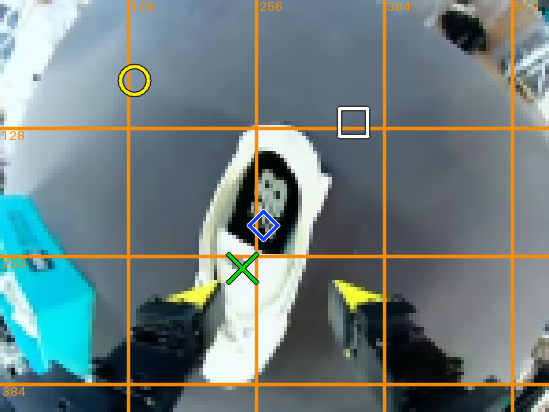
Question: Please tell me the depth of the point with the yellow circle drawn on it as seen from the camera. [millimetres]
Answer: The camera is 272 millimetres from the point with the yellow circle drawn on it.

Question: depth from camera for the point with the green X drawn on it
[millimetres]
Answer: About 149 millimetres.

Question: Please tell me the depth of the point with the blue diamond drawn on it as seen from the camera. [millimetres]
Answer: Looks like 207 millimetres.

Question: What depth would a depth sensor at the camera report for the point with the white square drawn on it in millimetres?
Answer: I'd estimate 239 millimetres.

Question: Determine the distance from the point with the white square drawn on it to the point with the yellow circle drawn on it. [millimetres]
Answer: That's roughly 335 millimetres.

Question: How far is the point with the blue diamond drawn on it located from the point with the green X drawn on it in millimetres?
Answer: Around 64 millimetres.

